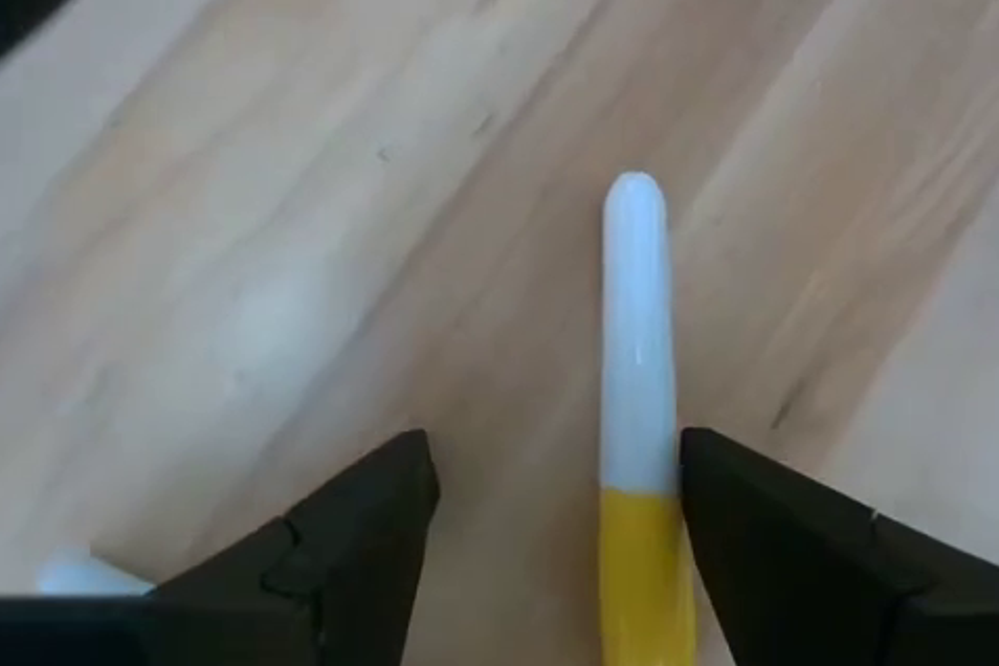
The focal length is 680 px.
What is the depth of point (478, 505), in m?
0.11
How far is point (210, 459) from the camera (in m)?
0.10
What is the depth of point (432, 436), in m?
0.11
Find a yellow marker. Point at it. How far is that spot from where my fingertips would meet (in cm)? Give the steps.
Where the fingertips would meet: pixel (559, 464), depth ≈ 11.0 cm
Yellow marker: pixel (648, 623), depth ≈ 9.7 cm
Forward = object depth - fingertip depth = 9.7 - 11.0 = -1.3 cm
Right of the fingertips ≈ 1.2 cm
Down from the fingertips ≈ 2.1 cm
Total distance = √(forward² + right² + down²) = √((-1.3)² + 1.2² + 2.1²) = 2.7 cm
